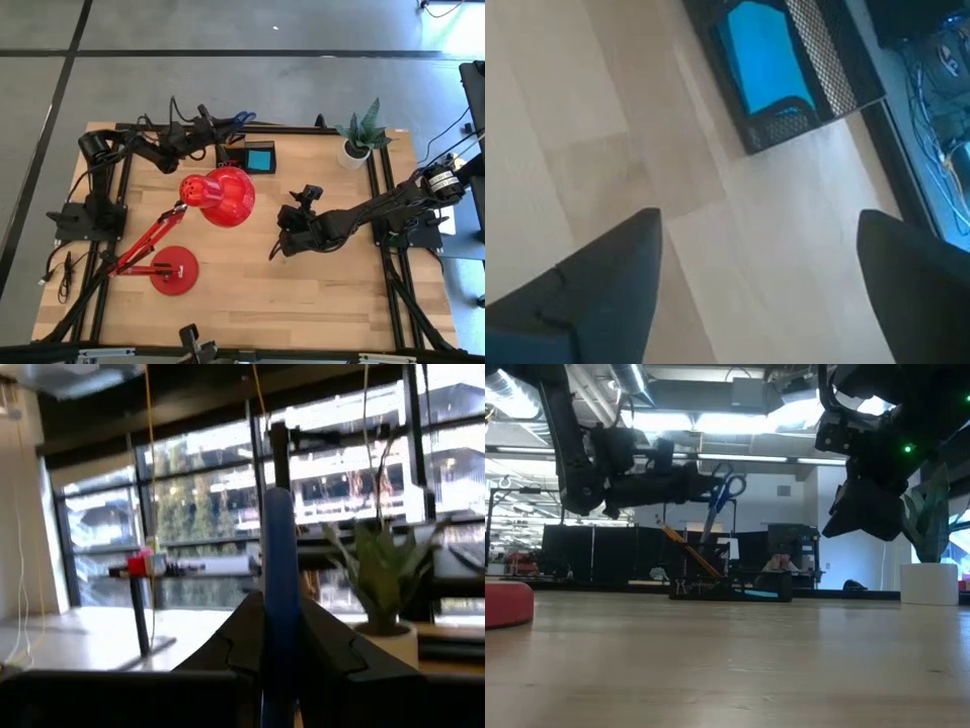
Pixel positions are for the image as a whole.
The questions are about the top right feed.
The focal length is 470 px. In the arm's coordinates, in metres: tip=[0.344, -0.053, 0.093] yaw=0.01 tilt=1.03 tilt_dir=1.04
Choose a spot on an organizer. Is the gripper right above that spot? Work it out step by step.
Organizer: at (762, 56)
Spot straight below the gripper: (567, 296)
Gap right in the image ≈ 0.101 m
Gap up in the image ≈ 0.162 m
Image right, in the arm's axes = (cos(yaw), sin(yaw)) = (cos(0.01), sin(0.01)) = (1.000, 0.010)
Image up, in the arm's axes = (-sin(yaw), cos(yaw)) = (-0.010, 1.000)
Move = gap right * image right + gap up * image up = 0.101 * (1.000, 0.010) + 0.162 * (-0.010, 1.000) = (0.099, 0.163) m
Target = tip + move = (0.344, -0.053) + (0.099, 0.163) = (0.443, 0.110) m
Length of the move = sqrt(0.099^2 + 0.163^2) = 0.191 m
Lined up (within 0.02 m)? 0.191 >= 0.02, so no
